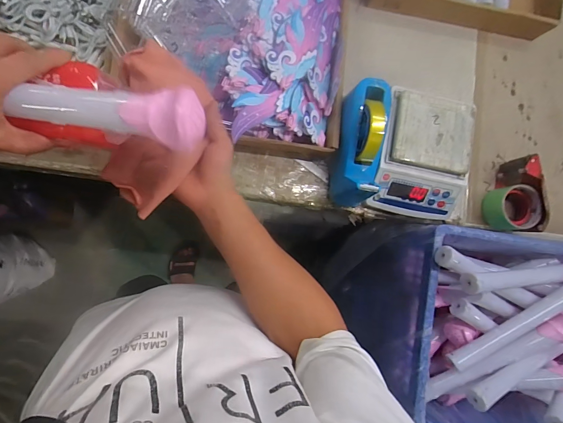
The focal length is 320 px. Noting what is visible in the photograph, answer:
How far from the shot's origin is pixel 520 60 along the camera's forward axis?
26.92 inches

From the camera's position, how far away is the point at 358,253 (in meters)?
0.71

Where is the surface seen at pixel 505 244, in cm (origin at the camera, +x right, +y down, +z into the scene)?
(40.7, 6.0, 57.5)

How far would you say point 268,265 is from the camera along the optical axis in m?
0.35

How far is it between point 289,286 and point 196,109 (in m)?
0.20

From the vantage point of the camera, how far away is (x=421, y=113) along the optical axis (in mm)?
559

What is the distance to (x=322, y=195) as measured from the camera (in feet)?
1.96

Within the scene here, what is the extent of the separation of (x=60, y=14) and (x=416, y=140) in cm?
61.0

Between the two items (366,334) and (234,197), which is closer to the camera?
(234,197)

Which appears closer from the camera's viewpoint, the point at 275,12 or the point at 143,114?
the point at 143,114

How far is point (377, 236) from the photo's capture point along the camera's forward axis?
26.56 inches

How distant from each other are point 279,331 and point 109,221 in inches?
40.92

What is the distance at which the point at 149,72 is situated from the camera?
0.35 meters

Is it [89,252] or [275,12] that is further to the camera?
[89,252]

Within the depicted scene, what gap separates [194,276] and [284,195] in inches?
27.40

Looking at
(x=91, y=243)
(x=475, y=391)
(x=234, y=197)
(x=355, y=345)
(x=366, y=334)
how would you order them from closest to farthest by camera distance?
(x=355, y=345) < (x=234, y=197) < (x=475, y=391) < (x=366, y=334) < (x=91, y=243)

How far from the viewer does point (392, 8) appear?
638 mm

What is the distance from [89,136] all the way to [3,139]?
6.4 cm

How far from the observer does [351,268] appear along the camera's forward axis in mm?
730

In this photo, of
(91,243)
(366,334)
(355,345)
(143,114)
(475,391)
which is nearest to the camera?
(143,114)

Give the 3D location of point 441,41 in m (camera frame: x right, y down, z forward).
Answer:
(0.344, -0.364, 0.685)

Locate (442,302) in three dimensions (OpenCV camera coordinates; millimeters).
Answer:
(302, 170, 589)

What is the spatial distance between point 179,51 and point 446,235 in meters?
0.54
